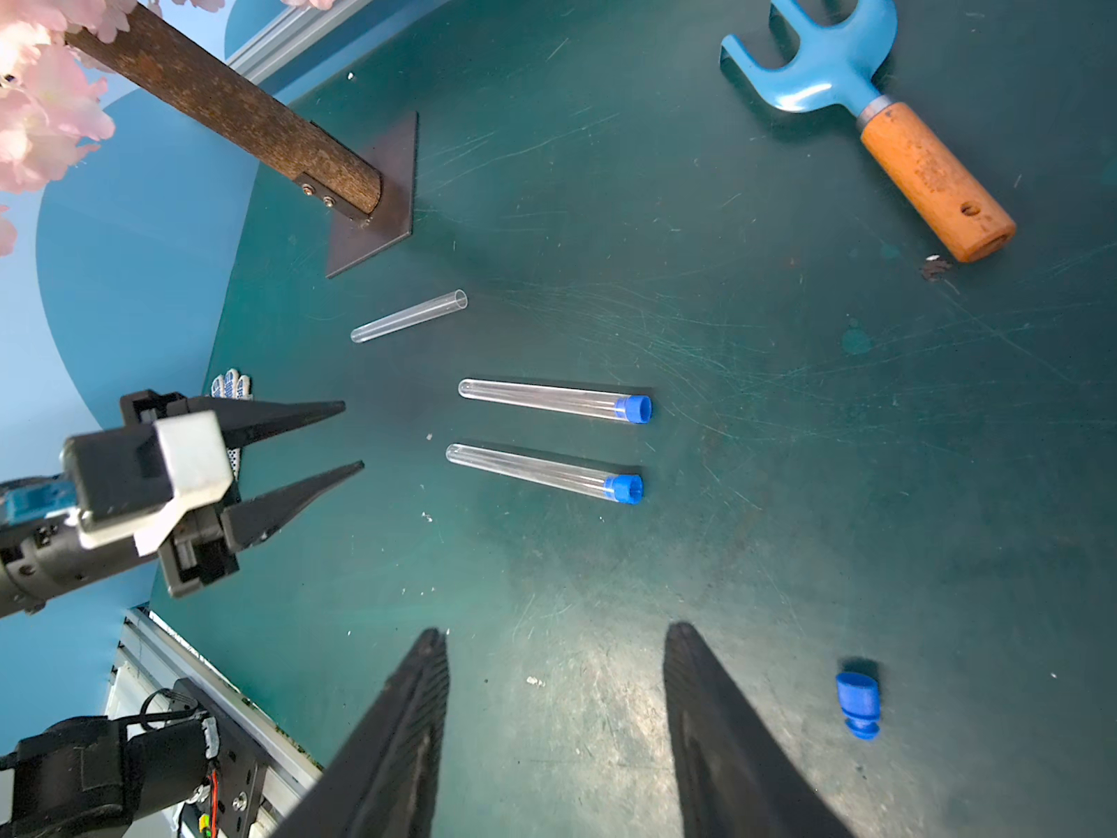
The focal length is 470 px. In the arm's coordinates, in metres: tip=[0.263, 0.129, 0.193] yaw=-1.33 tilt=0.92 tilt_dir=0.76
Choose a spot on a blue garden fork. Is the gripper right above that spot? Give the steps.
Blue garden fork: pixel (891, 123)
Spot straight below the gripper: (741, 594)
Error right in the image: about 0.096 m
Error up in the image: about 0.207 m
Image right, in the arm's axes = (cos(yaw), sin(yaw)) = (cos(-1.33), sin(-1.33)) = (0.238, -0.971)
Image up, in the arm's axes = (-sin(yaw), cos(yaw)) = (0.971, 0.238)
Move = error right * image right + error up * image up = 0.096 * (0.238, -0.971) + 0.207 * (0.971, 0.238) = (0.224, -0.044) m
New position = tip + move = (0.263, 0.129) + (0.224, -0.044) = (0.487, 0.085) m
Distance to move = sqrt(0.224^2 + (-0.044)^2) = 0.228 m
Lined up (within 0.02 m)? 0.228 >= 0.02, so no
